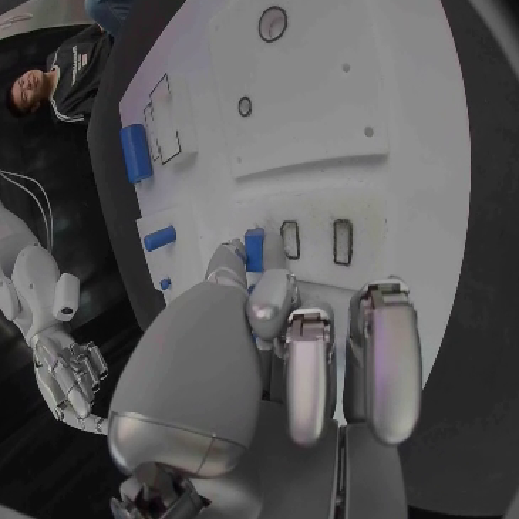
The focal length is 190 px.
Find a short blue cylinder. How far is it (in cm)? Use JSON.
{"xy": [134, 142], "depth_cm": 19.3}
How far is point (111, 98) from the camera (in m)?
0.26
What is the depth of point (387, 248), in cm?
9.6
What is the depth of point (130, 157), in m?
0.20
